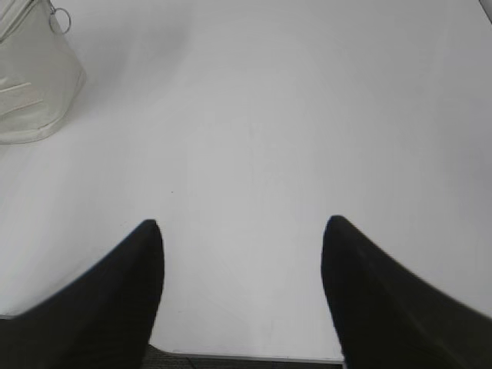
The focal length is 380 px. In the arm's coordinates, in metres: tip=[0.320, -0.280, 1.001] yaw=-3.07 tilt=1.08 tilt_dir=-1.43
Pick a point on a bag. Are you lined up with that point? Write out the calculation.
Bag: at (41, 72)
Going straight down, the gripper lands at: (272, 367)
Gap right in the image ≈ -0.218 m
Gap up in the image ≈ 0.268 m
Image right, in the arm's axes = (cos(yaw), sin(yaw)) = (cos(-3.07), sin(-3.07)) = (-0.997, -0.072)
Image up, in the arm's axes = (-sin(yaw), cos(yaw)) = (0.072, -0.997)
Move = gap right · image right + gap up · image up = -0.218 · (-0.997, -0.072) + 0.268 · (0.072, -0.997) = (0.237, -0.252) m
Target = tip + move = (0.320, -0.280) + (0.237, -0.252) = (0.557, -0.532) m
Distance to move = √(0.237² + (-0.252)²) = 0.346 m
Lined up (within 0.02 m)? 0.346 ≥ 0.02, so no
